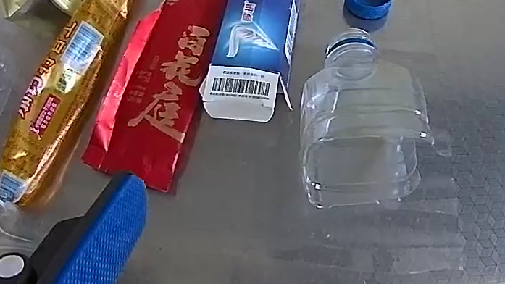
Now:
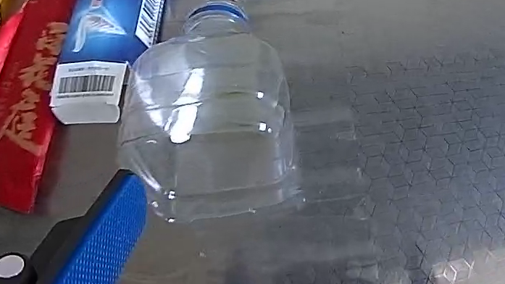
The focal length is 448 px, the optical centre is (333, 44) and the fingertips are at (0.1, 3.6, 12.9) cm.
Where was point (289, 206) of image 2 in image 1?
[401, 201]
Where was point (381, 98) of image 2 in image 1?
[469, 127]
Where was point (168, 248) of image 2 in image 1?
[300, 227]
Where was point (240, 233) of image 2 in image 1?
[361, 219]
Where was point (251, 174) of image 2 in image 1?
[374, 174]
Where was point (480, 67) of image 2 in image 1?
out of view
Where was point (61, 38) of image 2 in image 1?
[204, 41]
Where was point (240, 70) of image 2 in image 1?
[401, 92]
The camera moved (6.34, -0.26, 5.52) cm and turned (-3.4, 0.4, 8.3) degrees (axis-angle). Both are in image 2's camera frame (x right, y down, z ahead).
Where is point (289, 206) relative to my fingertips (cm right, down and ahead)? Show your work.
Match in image 1: (401, 201)
Lens distortion: small
Corrected for the turn = (401, 201) rotated by (3.4, -0.4, -8.3) degrees = (416, 161)
Disparity in x = 416 - 289 = 127 px
Pixels from centre = 416 - 333 = 83 px
Depth = (focal length · move right - pixels from centre · move ahead) / disparity = (448 · 6.34 - 83 · 5.52) / 127 = (2840.32 - 458.16) / 127 = 2382.16 / 127 = 18.8 cm
Right of the camera ≈ -1.9 cm
Down from the camera ≈ 7.1 cm
Offset = (right, down, depth) - fingertips = (-1.9, 7.1, 18.8) - (0.1, 3.6, 12.9) = (-2.0, 3.5, 5.9) cm
If I closed now, would that point be between the fingertips? no
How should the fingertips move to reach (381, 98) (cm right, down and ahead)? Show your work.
Match in image 1: (469, 127)
Lens distortion: too large to triangulate
Estimated depth ≈ 20.6 cm
Right of the camera = (x - centre x) · depth / focal length = (381 - 333) · 20.6 / 448 = 2.2 cm
Down from the camera = (y - centre y) · depth / focal length = (98 - 44) · 20.6 / 448 = 2.5 cm
Offset = (right, down, depth) - fingertips = (2.2, 2.5, 20.6) - (0.1, 3.6, 12.9) = (2.1, -1.1, 7.7) cm
If I closed now, would that point be between the fingertips? no
